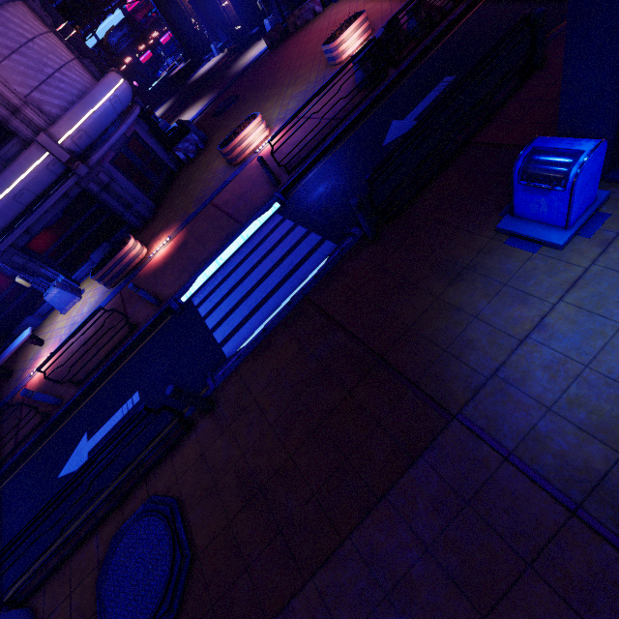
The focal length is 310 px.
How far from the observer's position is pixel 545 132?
5.99m

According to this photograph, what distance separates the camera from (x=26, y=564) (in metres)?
7.00

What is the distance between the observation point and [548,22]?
8086 millimetres

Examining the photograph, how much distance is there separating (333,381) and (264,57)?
2526cm

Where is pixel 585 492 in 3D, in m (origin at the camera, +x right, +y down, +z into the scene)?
(2.87, 1.91, 3.22)

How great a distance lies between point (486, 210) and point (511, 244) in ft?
3.16

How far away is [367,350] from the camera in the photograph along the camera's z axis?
5379mm

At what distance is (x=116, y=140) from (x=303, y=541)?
16.0 metres

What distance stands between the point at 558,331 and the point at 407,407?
2237 mm

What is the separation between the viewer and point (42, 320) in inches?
590

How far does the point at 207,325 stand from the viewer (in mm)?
8438

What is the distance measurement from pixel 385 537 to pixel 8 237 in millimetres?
16630

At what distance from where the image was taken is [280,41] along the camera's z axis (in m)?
21.7

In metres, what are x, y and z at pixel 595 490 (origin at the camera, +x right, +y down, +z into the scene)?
(2.95, 1.87, 3.20)

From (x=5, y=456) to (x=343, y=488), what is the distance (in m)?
11.3

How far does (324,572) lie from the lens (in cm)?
398

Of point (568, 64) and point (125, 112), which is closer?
point (568, 64)

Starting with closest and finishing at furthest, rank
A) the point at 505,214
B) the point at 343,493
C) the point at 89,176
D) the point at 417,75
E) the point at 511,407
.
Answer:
the point at 511,407
the point at 343,493
the point at 505,214
the point at 417,75
the point at 89,176

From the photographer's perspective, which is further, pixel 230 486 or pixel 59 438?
pixel 59 438

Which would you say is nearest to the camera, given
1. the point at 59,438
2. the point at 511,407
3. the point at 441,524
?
the point at 441,524

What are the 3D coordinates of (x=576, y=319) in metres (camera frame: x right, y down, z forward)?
(3.52, 0.13, 4.08)

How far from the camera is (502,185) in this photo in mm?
5820

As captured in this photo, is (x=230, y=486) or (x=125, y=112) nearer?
(x=230, y=486)
